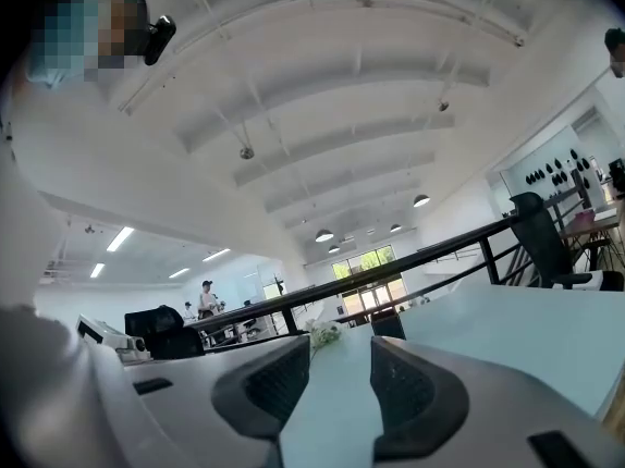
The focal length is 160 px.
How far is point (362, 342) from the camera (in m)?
0.62
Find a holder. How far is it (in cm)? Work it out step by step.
Location: (389, 323)
Endpoints: (372, 329), (400, 322)
Apparent size = sqrt((400 - 372)**2 + (329 - 322)**2) = 29 px
Real size ~ 8.6 cm
Depth = focal length * real size / apparent size = 160 * 8.6 / 29 = 47.4 cm
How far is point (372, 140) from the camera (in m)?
3.50
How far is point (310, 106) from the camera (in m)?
2.31
